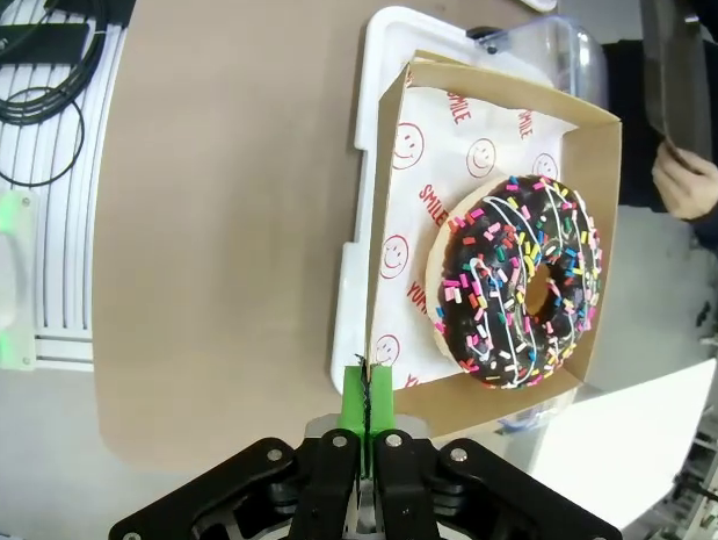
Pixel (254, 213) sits 41.3 centimeters from the camera.
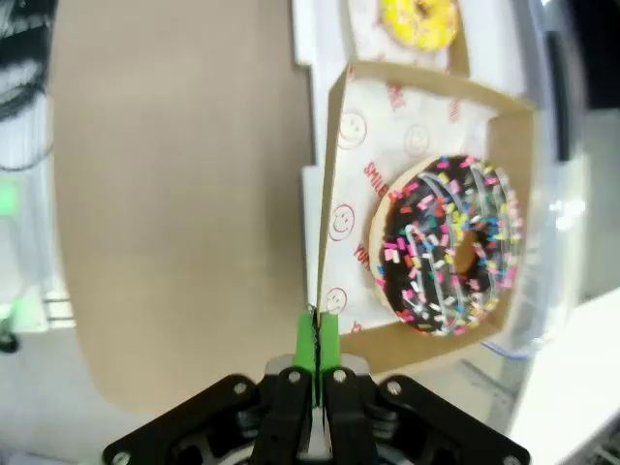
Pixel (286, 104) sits 33.0 centimeters from the camera.
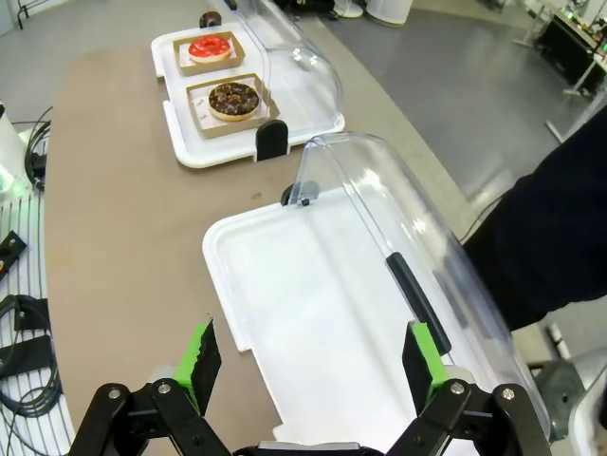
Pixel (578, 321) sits 151.9 centimeters from the camera.
